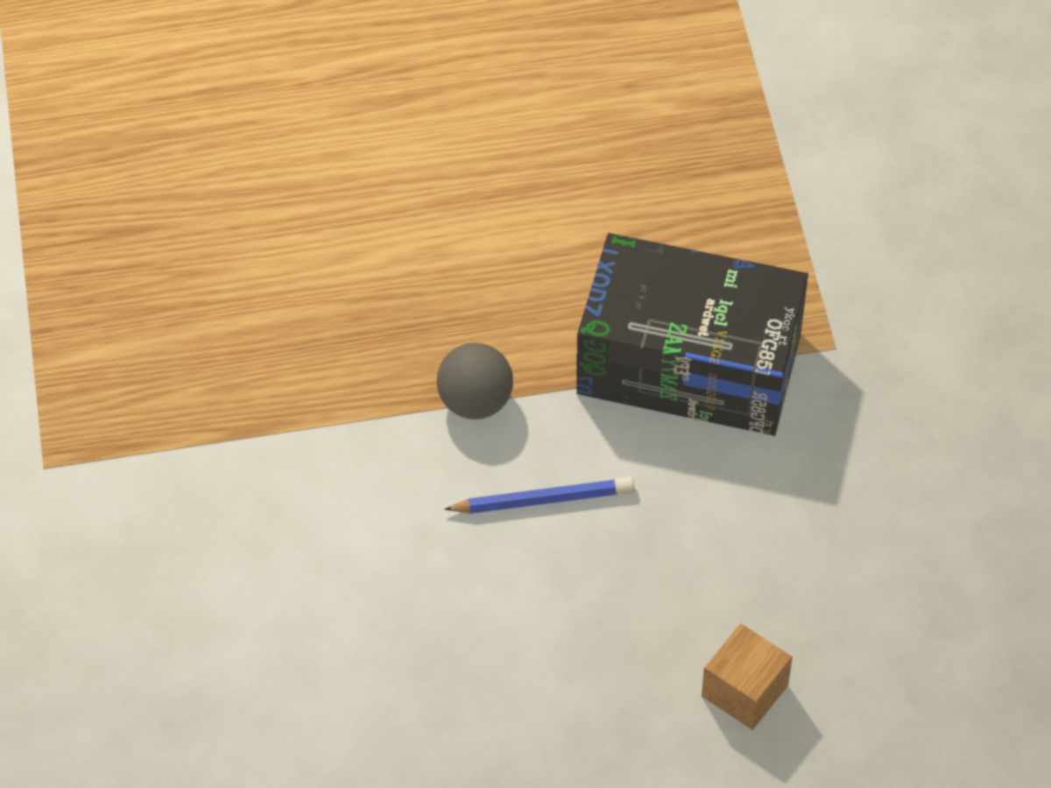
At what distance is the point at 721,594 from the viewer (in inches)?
60.86

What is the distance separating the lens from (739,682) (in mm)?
1480

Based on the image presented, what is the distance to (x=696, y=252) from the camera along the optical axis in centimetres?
159.5

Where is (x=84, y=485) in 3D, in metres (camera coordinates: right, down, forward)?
(-0.244, 0.051, 1.587)

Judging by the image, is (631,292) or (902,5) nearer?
(631,292)

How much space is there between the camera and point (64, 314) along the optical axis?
5.412 feet

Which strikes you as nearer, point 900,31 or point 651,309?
point 651,309

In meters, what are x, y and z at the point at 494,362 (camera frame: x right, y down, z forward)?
(-0.017, -0.018, 1.581)

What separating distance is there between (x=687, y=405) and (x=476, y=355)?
0.396ft

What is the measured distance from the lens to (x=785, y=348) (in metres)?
1.559

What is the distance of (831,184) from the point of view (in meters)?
1.697

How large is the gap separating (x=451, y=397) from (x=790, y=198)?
0.253 m

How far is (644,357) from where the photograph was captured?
5.143ft

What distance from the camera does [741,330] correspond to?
1.566 meters

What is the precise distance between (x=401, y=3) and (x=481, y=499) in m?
0.368

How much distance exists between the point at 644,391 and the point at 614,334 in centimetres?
4.7

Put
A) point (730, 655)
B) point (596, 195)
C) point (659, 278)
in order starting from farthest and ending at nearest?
point (596, 195), point (659, 278), point (730, 655)
